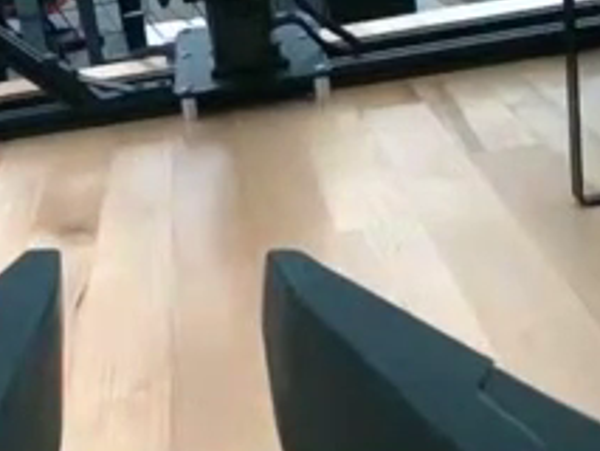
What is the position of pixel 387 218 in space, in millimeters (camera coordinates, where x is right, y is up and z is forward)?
(47, 5, 556)

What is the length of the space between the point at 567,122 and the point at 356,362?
587 millimetres

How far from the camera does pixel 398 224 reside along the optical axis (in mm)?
551

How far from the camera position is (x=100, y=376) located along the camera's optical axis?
1.412ft

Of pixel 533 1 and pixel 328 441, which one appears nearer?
pixel 328 441

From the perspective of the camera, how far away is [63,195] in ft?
2.068

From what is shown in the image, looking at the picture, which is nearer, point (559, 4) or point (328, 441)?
point (328, 441)

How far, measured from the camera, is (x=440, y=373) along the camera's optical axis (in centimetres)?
7.9

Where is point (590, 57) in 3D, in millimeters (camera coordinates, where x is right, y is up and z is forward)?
(222, 135, 775)

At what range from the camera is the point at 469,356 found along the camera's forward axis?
8.3 cm

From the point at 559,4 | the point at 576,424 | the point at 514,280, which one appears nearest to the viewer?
the point at 576,424

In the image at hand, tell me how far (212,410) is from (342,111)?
374 mm

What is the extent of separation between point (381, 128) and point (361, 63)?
4.85 inches

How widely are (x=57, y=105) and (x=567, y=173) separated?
416mm

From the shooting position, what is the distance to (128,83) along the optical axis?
800mm

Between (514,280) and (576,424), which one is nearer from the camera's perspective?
(576,424)

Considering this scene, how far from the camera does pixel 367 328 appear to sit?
0.286ft

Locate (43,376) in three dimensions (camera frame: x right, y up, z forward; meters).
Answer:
(-0.023, -0.014, 0.081)

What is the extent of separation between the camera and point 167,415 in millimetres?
402

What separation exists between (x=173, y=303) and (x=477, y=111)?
31.3cm

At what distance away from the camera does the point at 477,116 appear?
0.687 m

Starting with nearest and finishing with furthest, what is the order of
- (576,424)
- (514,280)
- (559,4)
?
(576,424), (514,280), (559,4)

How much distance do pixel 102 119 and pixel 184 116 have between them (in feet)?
0.242
